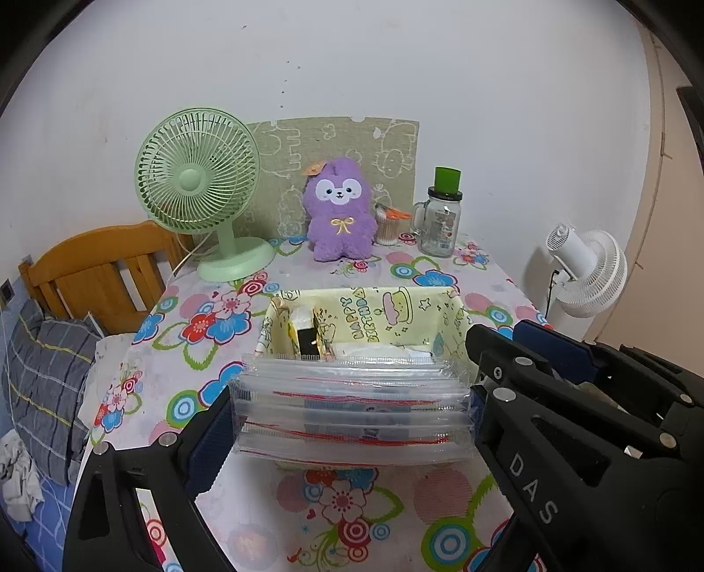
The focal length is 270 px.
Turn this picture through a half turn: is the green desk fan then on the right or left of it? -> Right.
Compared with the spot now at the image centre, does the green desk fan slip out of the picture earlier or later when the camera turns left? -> Later.
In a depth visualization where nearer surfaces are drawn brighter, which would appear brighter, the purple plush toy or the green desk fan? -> The green desk fan.
